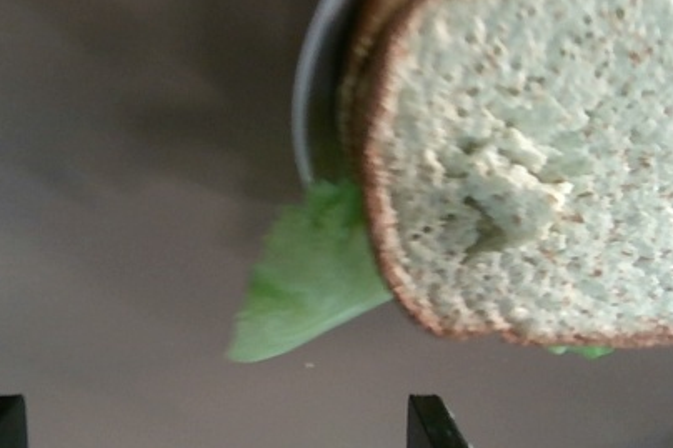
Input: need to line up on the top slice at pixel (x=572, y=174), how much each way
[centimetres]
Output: Move the gripper 8.9 cm to the right and 6.0 cm up.
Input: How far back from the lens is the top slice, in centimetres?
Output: Close to 16.3 cm.
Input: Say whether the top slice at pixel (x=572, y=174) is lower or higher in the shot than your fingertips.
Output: The top slice at pixel (x=572, y=174) is higher in the shot.
